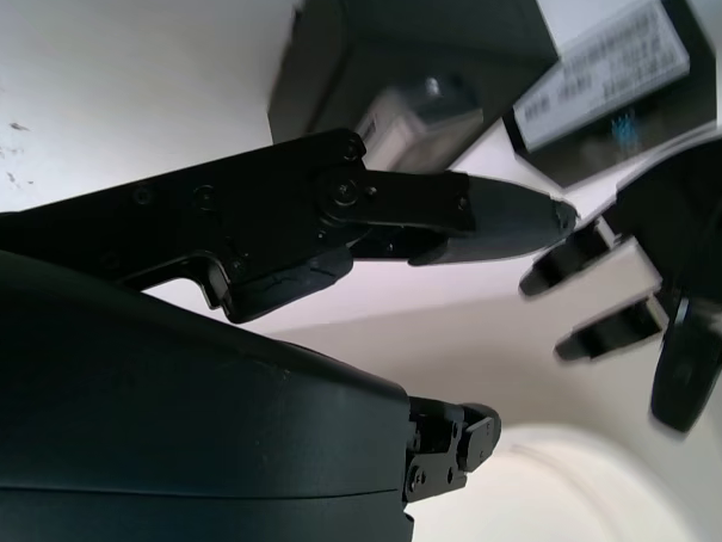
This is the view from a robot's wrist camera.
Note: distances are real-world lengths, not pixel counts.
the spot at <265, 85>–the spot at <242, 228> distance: 147 millimetres
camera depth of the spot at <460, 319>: 1055 millimetres
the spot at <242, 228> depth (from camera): 81 millimetres
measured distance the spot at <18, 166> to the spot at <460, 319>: 934 millimetres
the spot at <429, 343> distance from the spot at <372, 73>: 917 millimetres
